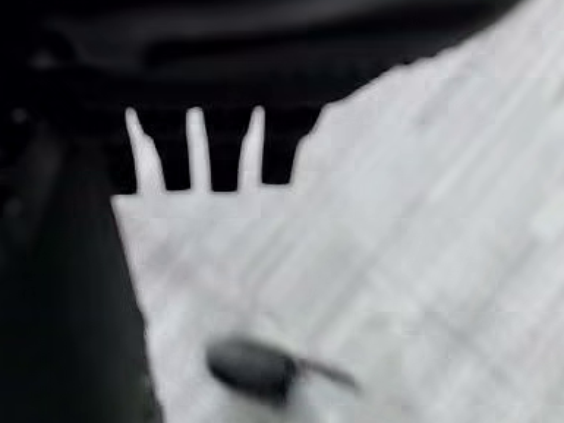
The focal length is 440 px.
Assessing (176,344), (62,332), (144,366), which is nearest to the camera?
(62,332)

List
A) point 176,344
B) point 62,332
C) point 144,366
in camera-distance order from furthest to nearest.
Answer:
1. point 176,344
2. point 144,366
3. point 62,332

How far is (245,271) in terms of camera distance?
648 millimetres

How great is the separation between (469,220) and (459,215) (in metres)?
0.015

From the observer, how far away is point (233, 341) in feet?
2.032

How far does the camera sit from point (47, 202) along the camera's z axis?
57mm

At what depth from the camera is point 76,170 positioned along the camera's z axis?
6.4cm

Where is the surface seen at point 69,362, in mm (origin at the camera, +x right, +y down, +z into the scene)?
(-34, 24, 67)

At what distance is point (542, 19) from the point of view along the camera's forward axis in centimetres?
76.5

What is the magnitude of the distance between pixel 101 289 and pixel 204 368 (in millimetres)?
589

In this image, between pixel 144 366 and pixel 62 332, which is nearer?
pixel 62 332

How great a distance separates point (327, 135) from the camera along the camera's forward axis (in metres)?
0.705

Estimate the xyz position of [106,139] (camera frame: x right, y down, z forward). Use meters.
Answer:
(-0.031, -0.013, 0.074)

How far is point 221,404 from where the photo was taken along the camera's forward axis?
1.986 feet

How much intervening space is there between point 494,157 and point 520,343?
263 mm

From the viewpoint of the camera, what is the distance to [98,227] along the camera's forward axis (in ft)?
0.229

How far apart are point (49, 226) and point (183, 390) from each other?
0.616m

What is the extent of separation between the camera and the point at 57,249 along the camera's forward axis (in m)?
0.059

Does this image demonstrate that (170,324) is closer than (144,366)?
No

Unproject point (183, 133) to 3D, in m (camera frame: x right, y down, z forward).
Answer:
(-0.027, -0.022, 0.120)

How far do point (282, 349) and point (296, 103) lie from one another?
1.902 feet

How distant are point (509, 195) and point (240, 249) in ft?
1.291

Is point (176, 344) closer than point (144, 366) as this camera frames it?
No
